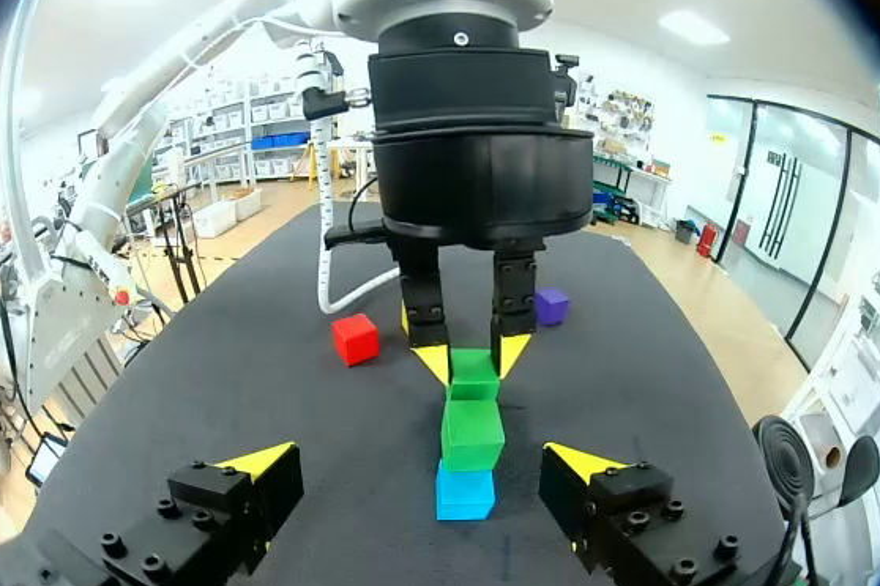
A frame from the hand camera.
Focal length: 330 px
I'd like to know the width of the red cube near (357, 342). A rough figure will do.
around 4 cm
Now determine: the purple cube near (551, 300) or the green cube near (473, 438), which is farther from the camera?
the purple cube
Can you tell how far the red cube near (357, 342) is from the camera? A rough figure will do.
around 27 cm
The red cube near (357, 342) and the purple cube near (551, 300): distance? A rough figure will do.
around 20 cm
